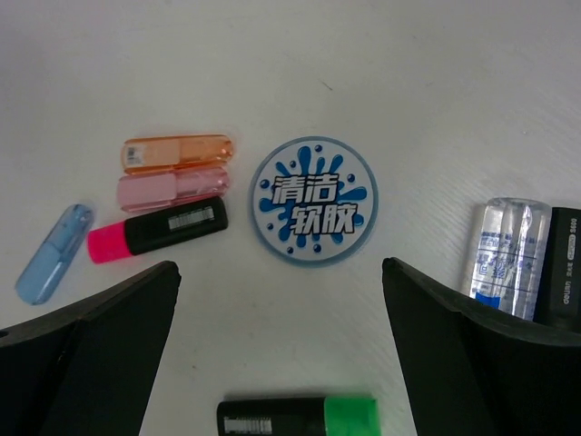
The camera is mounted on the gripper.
What is the projected distance from the fingertips to the neon pink cap located at [105, 241] along the approach direction?
Answer:
3 in
What's the forward offset of the orange marker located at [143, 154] from the fingertips along the tool axis?
Answer:
5 in
In this image, how far are the gripper's fingertips from the blue splash label?
Answer:
2 in
Is the green-capped highlighter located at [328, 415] located on the left relative to the gripper in this image? Answer yes or no.
Answer:
no
The orange marker is to the right of the end effector, true? Answer yes or no.
Answer:
no
